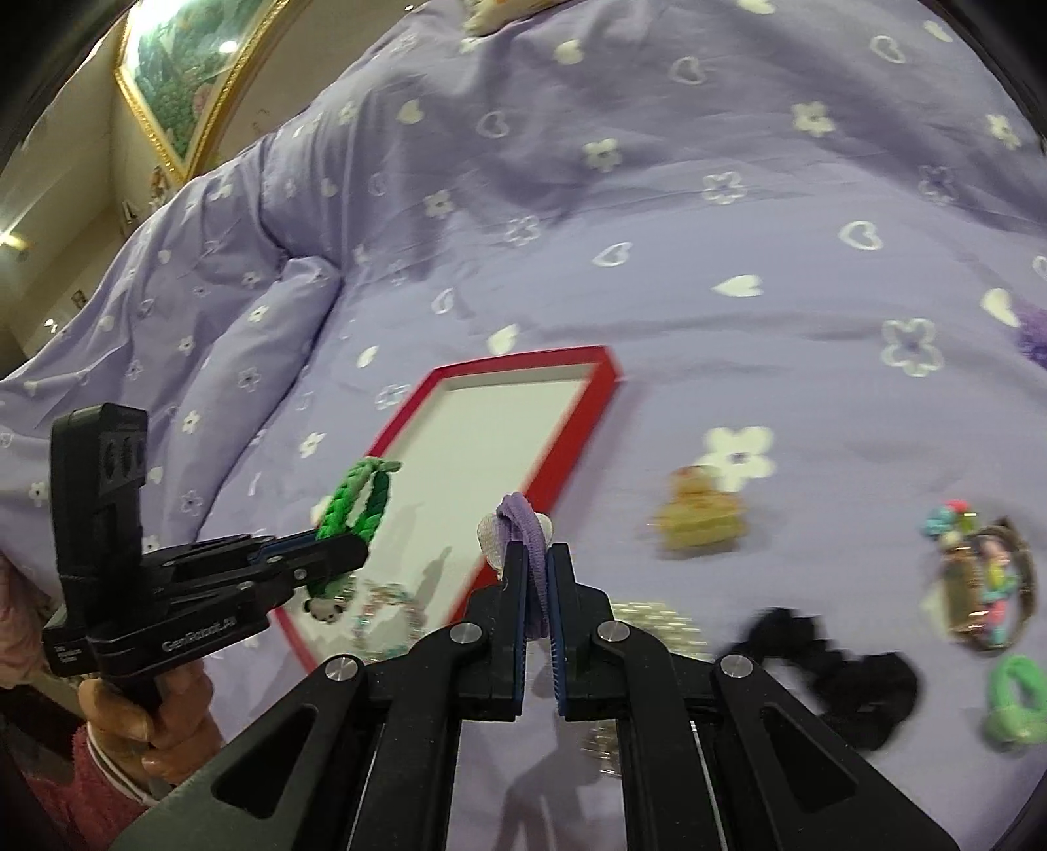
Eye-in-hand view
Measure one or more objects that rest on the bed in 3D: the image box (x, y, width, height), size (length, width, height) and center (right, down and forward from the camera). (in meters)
yellow hair claw clip: [653, 466, 94, 84]; [0.040, 0.034, 0.022]; [0.084, 0.040, 0.176] m

